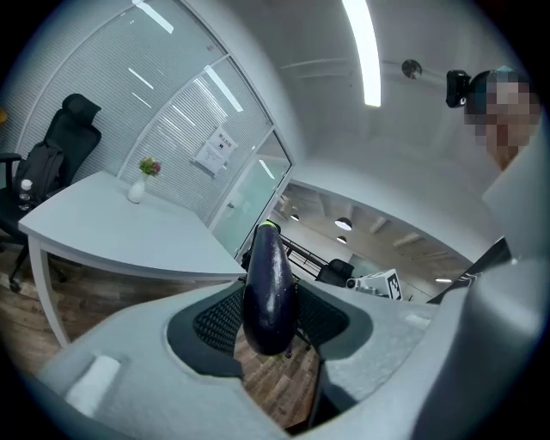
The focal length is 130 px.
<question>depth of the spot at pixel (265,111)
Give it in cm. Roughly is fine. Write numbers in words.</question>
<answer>One hundred forty-nine centimetres.</answer>
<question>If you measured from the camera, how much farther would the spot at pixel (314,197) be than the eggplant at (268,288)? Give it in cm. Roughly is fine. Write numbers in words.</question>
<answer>Five hundred nine centimetres.</answer>
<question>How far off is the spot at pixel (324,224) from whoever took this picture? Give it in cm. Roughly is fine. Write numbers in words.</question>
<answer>Five hundred eighty-nine centimetres.</answer>
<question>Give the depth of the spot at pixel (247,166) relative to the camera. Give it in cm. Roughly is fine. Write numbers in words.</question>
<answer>One hundred seventy-two centimetres.</answer>
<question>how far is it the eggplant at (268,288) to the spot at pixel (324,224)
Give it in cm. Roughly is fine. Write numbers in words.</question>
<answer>Six hundred twenty-eight centimetres.</answer>
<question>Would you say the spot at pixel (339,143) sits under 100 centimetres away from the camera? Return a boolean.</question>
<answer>False</answer>
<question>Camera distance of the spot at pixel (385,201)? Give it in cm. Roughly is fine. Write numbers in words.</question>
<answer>One hundred sixty-four centimetres.</answer>
